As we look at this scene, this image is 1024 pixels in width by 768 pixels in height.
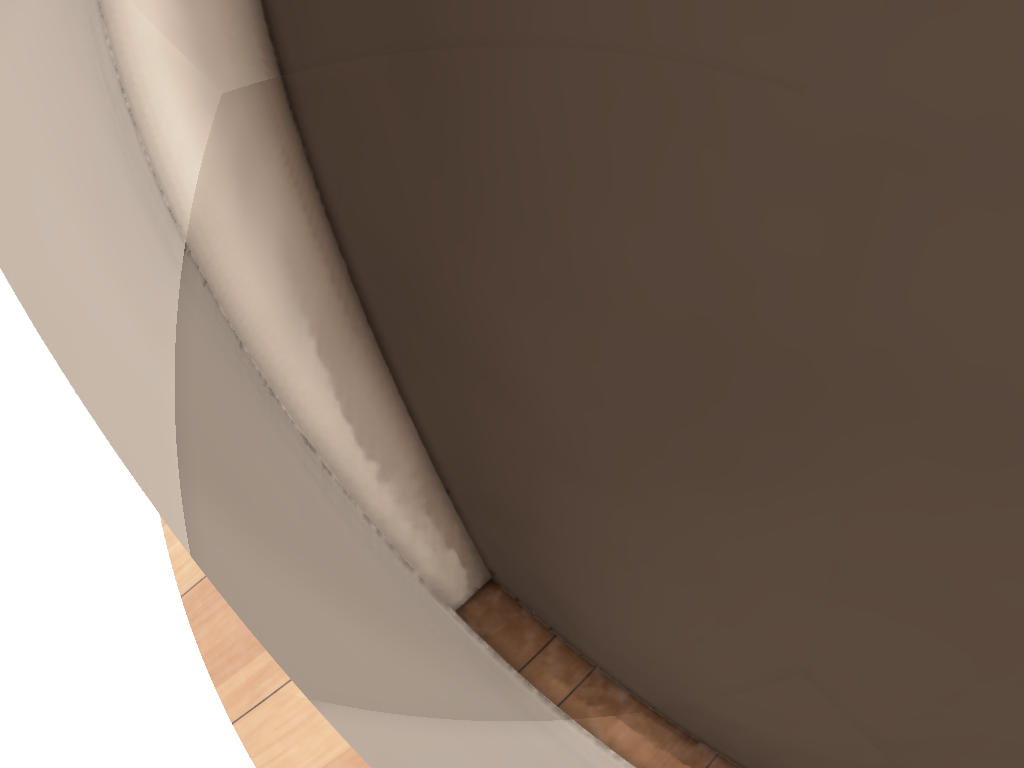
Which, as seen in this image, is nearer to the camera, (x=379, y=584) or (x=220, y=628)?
(x=379, y=584)

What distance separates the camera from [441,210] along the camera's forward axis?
240 mm

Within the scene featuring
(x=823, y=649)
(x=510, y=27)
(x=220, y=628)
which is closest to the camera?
(x=510, y=27)

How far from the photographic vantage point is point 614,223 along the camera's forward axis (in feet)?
0.52

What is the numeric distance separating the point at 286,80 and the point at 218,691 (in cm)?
148.2

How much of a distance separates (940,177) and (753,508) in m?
0.17

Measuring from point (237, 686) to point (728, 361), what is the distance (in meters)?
1.45

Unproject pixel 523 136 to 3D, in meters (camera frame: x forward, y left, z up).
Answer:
(0.161, -0.005, 0.105)

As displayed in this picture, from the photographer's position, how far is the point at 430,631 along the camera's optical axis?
0.08 m

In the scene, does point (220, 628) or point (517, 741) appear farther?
point (220, 628)

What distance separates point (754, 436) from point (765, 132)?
0.12 meters

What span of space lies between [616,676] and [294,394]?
0.86m

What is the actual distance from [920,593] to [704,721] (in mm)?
653

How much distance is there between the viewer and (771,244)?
114mm

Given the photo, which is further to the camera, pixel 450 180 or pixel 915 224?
pixel 450 180

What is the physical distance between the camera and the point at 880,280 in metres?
0.09

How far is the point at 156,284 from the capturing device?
43 millimetres

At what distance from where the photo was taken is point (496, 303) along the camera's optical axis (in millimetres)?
258

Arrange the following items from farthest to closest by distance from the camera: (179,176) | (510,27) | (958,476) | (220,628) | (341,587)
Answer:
(220,628)
(179,176)
(510,27)
(958,476)
(341,587)

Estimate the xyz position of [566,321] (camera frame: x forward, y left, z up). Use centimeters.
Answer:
(21.9, -2.8, 3.2)

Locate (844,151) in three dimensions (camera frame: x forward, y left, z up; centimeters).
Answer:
(7.9, -9.0, 6.3)

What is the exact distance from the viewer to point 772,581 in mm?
207

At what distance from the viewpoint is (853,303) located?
10.2cm
